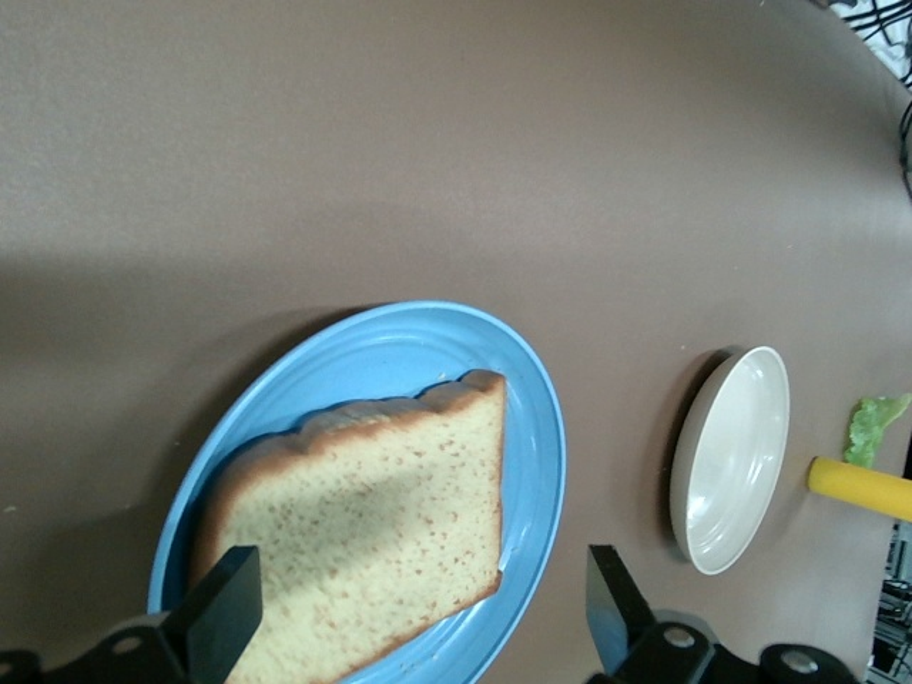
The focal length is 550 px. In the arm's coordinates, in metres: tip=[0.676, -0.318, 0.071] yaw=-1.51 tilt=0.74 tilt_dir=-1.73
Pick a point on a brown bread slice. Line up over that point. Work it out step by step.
Brown bread slice: at (371, 529)
Where the gripper would land: (332, 490)
Error right in the picture: about 0.015 m
Error up in the picture: about -0.022 m
Picture right, in the arm's axes = (cos(yaw), sin(yaw)) = (cos(-1.51), sin(-1.51)) = (0.061, -0.998)
Picture up, in the arm's axes = (-sin(yaw), cos(yaw)) = (0.998, 0.061)
Move = error right * picture right + error up * picture up = 0.015 * (0.061, -0.998) + (-0.022) * (0.998, 0.061) = (-0.021, -0.016) m
Target = tip + move = (0.676, -0.318) + (-0.021, -0.016) = (0.655, -0.334) m
Distance to move = sqrt((-0.021)^2 + (-0.016)^2) = 0.026 m
Already lined up (within 0.02 m)? 0.026 >= 0.02, so no
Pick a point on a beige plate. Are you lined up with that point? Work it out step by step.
Beige plate: at (731, 460)
Where the gripper would land: (332, 490)
Error right in the picture: about 0.407 m
Error up in the picture: about -0.126 m (as if seen from straight overhead; perspective puts the point's pixel above the landing spot)
Picture right, in the arm's axes = (cos(yaw), sin(yaw)) = (cos(-1.51), sin(-1.51)) = (0.061, -0.998)
Picture up, in the arm's axes = (-sin(yaw), cos(yaw)) = (0.998, 0.061)
Move = error right * picture right + error up * picture up = 0.407 * (0.061, -0.998) + (-0.126) * (0.998, 0.061) = (-0.101, -0.414) m
Target = tip + move = (0.676, -0.318) + (-0.101, -0.414) = (0.575, -0.732) m
Distance to move = sqrt((-0.101)^2 + (-0.414)^2) = 0.426 m
Lined up (within 0.02 m)? 0.426 >= 0.02, so no
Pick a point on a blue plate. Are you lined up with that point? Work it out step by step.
Blue plate: at (413, 349)
Where the gripper would land: (332, 490)
Error right in the picture: about 0.051 m
Error up in the picture: about 0.042 m
Picture right, in the arm's axes = (cos(yaw), sin(yaw)) = (cos(-1.51), sin(-1.51)) = (0.061, -0.998)
Picture up, in the arm's axes = (-sin(yaw), cos(yaw)) = (0.998, 0.061)
Move = error right * picture right + error up * picture up = 0.051 * (0.061, -0.998) + 0.042 * (0.998, 0.061) = (0.045, -0.048) m
Target = tip + move = (0.676, -0.318) + (0.045, -0.048) = (0.721, -0.366) m
Distance to move = sqrt(0.045^2 + (-0.048)^2) = 0.066 m
Lined up (within 0.02 m)? 0.066 >= 0.02, so no
